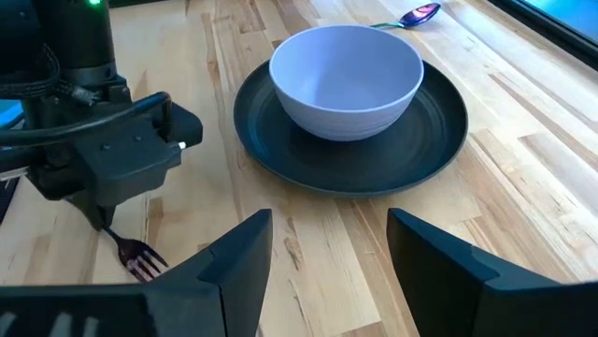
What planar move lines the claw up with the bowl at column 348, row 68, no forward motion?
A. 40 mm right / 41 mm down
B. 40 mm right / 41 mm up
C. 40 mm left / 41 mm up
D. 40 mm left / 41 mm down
B. 40 mm right / 41 mm up
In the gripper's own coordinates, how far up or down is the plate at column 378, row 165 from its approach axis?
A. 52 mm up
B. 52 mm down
B. 52 mm down
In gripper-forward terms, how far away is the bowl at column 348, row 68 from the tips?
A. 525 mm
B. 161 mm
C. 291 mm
C. 291 mm
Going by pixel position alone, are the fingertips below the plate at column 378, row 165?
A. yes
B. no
A. yes
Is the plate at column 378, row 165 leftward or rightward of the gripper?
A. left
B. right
B. right
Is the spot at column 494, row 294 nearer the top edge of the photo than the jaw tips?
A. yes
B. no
B. no
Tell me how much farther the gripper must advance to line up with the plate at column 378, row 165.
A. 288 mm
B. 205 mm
B. 205 mm
